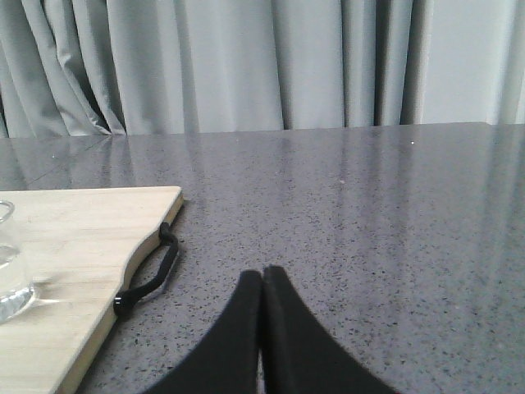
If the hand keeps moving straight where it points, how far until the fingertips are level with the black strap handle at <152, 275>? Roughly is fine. 17 cm
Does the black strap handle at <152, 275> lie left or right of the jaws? left
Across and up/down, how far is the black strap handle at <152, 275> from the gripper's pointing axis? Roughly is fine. left by 8 cm / down by 10 cm
